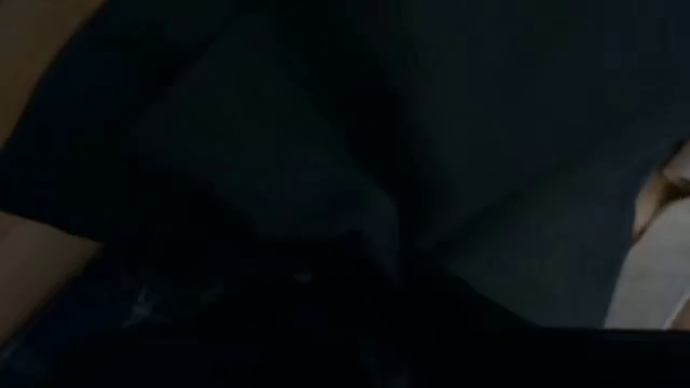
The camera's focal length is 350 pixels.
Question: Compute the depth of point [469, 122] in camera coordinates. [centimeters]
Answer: Approx. 17.2 centimeters

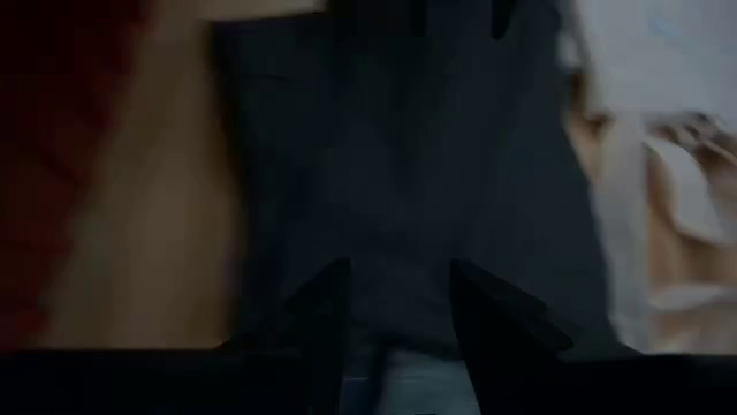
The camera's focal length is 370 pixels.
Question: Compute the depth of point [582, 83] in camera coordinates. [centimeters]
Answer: Approx. 34.7 centimeters

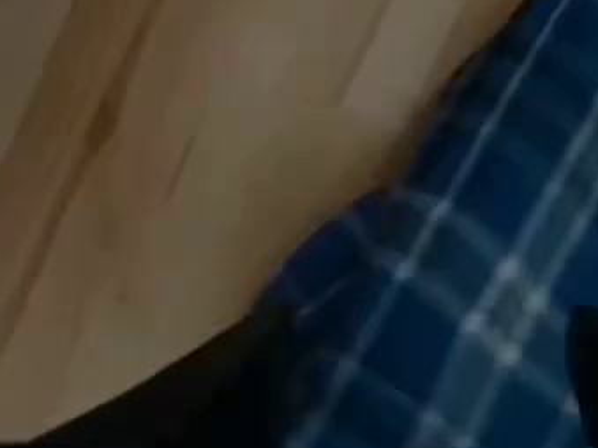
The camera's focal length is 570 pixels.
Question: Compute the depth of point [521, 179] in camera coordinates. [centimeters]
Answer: Approx. 16.2 centimeters

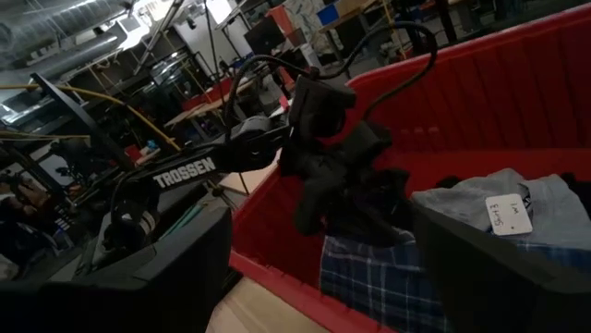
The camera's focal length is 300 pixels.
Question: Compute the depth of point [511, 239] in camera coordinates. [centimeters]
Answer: Approx. 32.9 centimeters

